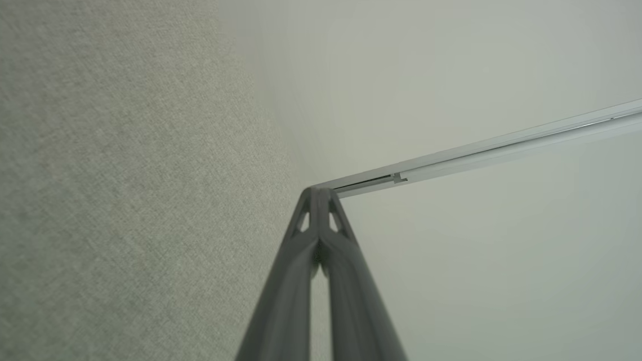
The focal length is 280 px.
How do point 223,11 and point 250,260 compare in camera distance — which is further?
point 223,11

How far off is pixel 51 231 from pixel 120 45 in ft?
0.407

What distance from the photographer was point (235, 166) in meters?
0.252

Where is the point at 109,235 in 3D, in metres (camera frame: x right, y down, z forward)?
(-0.108, 0.028, 0.141)

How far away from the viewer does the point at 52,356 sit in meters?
0.109

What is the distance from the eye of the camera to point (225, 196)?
229 millimetres

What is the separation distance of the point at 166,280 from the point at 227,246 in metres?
0.056

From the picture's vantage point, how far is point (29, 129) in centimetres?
12.0

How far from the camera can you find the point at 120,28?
17.7 cm

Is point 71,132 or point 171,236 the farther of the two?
point 171,236

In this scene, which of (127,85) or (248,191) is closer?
(127,85)

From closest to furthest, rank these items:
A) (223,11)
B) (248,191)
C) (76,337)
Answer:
(76,337), (248,191), (223,11)

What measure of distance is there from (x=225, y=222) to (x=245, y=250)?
32 millimetres

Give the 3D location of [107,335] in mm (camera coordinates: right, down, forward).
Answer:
(-102, 74, 129)

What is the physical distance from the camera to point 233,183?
244 mm

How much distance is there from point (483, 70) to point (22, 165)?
0.619 metres

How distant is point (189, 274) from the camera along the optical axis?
177 mm

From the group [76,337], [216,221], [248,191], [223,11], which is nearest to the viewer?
[76,337]

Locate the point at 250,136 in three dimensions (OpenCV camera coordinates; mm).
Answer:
(-75, -48, 295)

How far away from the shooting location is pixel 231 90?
11.24 inches

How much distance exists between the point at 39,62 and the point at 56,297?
0.113m

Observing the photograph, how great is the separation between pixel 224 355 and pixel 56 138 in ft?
0.533

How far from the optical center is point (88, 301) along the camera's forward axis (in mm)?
126
